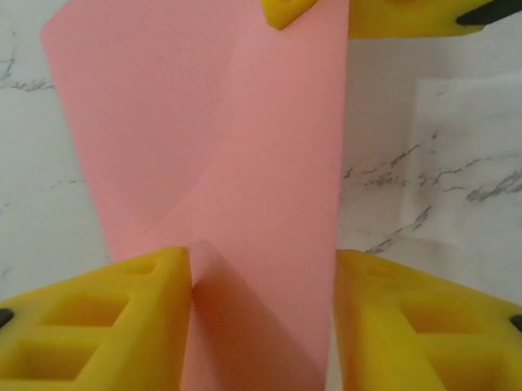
Measured only along the gripper's pointing direction, how far away from the fingertips is the paper near (228, 130)? No need to be exact. Use a full sentence. Answer: Depth-wise, along the approach, the paper near (228, 130) lies in front of the fingers by 2 cm.
to point at the paper near (228, 130) how must the gripper move in left right and up down
No need to be exact. Use a full sentence. Answer: Pointing the fingers straight at the paper near (228, 130) calls for a shift of 1 cm left and 3 cm up.
